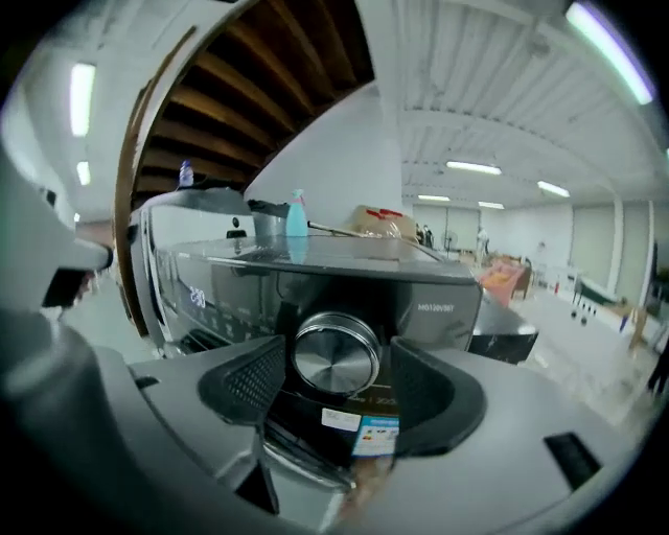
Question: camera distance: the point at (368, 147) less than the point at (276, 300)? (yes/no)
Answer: no

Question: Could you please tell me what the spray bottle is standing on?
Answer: The spray bottle is standing on top of the dark appliance with the round knob.

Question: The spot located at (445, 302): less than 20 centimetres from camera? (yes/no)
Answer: yes

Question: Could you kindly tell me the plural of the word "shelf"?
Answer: It's "shelves".

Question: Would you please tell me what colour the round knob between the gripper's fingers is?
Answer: The round knob is silver.

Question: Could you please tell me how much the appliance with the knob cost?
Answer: Sorry, the photo can't tell me that.

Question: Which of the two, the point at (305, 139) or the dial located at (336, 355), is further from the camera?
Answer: the point at (305, 139)

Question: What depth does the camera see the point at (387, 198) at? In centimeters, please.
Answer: 165.9 centimetres

